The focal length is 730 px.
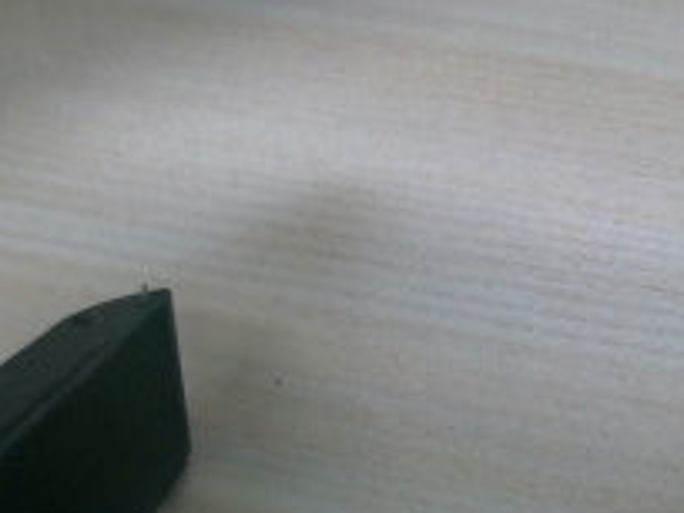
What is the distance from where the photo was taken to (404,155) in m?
0.118

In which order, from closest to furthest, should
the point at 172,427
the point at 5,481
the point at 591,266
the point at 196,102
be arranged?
the point at 5,481, the point at 172,427, the point at 591,266, the point at 196,102

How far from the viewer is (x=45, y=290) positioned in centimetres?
11.7

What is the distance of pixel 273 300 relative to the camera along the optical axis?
110mm

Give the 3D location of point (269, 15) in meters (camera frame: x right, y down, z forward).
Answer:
(-0.012, -0.044, 0.137)

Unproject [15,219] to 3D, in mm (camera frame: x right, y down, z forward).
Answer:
(-50, -6, 124)

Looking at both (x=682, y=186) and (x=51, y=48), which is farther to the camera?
(x=51, y=48)

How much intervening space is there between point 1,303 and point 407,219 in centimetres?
6.1

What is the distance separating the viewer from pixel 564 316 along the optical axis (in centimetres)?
10.2

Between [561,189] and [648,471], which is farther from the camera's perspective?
[561,189]

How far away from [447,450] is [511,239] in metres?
0.033

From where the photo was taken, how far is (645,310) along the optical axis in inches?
3.94

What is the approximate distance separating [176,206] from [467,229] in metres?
0.046

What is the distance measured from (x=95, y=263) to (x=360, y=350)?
0.043m

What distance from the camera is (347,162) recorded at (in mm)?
119

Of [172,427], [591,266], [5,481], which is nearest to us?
[5,481]

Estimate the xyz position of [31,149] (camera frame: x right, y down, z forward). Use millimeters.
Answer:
(-50, -18, 130)

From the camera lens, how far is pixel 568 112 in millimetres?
118

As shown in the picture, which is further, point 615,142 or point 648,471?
point 615,142

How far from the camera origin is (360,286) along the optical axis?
109mm

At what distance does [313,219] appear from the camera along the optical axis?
116 mm

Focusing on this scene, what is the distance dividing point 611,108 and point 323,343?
0.200ft
